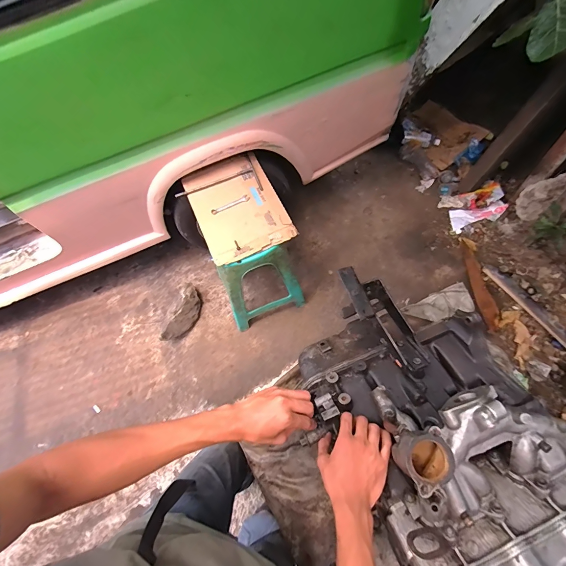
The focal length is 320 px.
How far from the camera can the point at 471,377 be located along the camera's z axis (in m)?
0.578

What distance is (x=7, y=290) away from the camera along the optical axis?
4.129 feet

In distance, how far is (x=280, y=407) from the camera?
1.456 feet

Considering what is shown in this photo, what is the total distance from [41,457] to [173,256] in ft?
4.342

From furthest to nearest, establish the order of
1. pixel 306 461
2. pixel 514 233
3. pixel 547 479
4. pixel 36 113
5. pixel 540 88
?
1. pixel 514 233
2. pixel 540 88
3. pixel 36 113
4. pixel 306 461
5. pixel 547 479

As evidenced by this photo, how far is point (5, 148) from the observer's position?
826 mm

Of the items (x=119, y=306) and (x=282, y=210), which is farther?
(x=119, y=306)

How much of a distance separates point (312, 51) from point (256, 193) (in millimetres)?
440

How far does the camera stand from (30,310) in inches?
58.13

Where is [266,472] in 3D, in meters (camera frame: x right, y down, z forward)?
(-0.038, 0.422, 0.702)

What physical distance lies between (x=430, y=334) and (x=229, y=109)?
0.856 meters

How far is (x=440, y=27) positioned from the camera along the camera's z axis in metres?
1.371

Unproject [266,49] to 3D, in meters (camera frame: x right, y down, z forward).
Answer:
(-0.047, -0.648, 0.874)

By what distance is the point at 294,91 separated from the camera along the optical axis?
98.5cm

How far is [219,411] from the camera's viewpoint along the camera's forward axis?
18.11 inches

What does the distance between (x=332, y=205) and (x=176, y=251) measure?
0.842 m

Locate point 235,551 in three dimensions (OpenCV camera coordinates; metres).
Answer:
(-0.065, 0.369, 0.433)

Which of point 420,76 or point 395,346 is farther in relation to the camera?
point 420,76

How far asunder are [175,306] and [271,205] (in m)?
0.629

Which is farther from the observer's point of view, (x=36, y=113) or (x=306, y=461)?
(x=36, y=113)

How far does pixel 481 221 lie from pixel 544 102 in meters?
0.485

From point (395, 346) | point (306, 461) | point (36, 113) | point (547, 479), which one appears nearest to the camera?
point (547, 479)

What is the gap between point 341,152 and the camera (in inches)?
50.62
